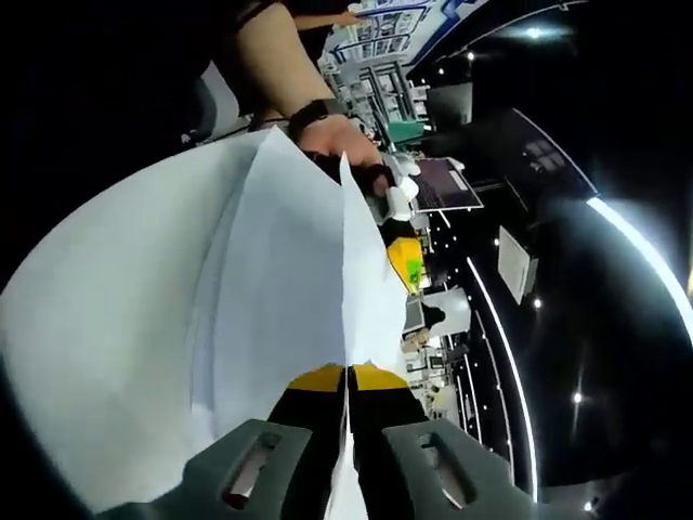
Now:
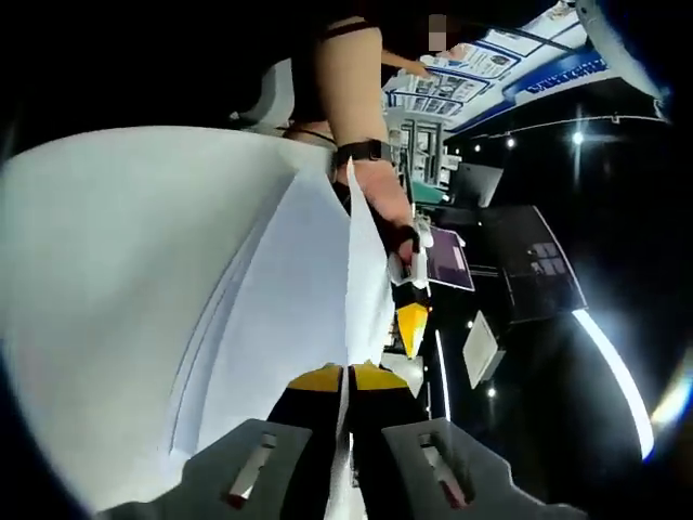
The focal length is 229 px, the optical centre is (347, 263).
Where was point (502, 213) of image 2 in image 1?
[487, 125]
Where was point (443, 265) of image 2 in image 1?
[445, 192]
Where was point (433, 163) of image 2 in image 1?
[405, 99]
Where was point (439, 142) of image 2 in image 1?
[402, 79]
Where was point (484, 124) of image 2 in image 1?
[438, 46]
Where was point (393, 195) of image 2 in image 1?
[354, 142]
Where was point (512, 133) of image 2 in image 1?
[469, 46]
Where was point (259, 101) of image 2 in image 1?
[203, 113]
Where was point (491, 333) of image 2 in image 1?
[518, 244]
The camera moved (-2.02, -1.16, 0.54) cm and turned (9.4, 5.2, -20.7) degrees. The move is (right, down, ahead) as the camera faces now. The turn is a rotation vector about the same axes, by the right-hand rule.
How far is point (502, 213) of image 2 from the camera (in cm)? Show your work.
In image 1: (487, 125)
Lens distortion: too large to triangulate
Depth ≈ 86.5 cm
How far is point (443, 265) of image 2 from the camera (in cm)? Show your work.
In image 1: (445, 192)
Lens distortion: too large to triangulate
Depth ≈ 74.7 cm
